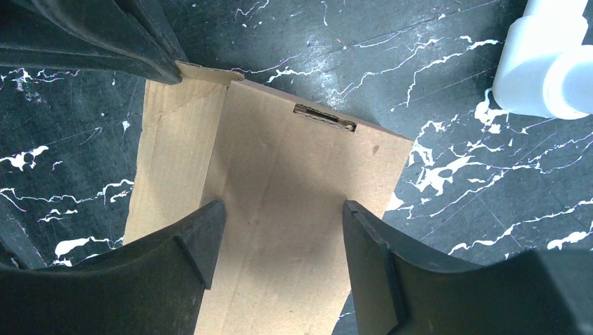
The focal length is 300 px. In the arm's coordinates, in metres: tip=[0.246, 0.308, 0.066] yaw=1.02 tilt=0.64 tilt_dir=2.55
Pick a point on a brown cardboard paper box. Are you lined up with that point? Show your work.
Brown cardboard paper box: pixel (243, 146)
Going straight down, the gripper lands at: (281, 205)
Gap right in the image: about -0.017 m
Gap up in the image: about 0.030 m
Image right, in the arm's axes = (cos(yaw), sin(yaw)) = (cos(1.02), sin(1.02)) = (0.523, 0.852)
Image up, in the arm's axes = (-sin(yaw), cos(yaw)) = (-0.852, 0.523)
Move = gap right * image right + gap up * image up = -0.017 * (0.523, 0.852) + 0.030 * (-0.852, 0.523) = (-0.034, 0.001) m
Goal = tip + move = (0.246, 0.308) + (-0.034, 0.001) = (0.212, 0.309) m
Length of the move = sqrt((-0.034)^2 + 0.001^2) = 0.034 m
Lined up (within 0.02 m)? 0.034 >= 0.02, so no
